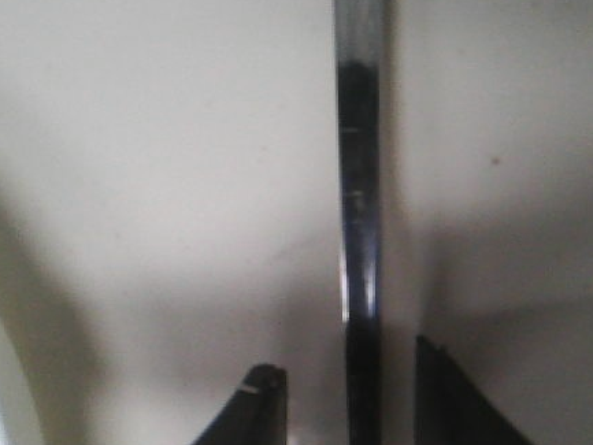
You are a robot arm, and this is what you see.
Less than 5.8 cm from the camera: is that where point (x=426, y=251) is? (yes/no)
No

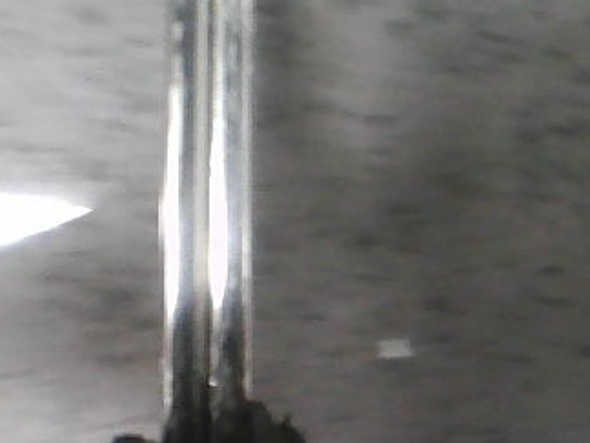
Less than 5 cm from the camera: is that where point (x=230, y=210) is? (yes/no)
No

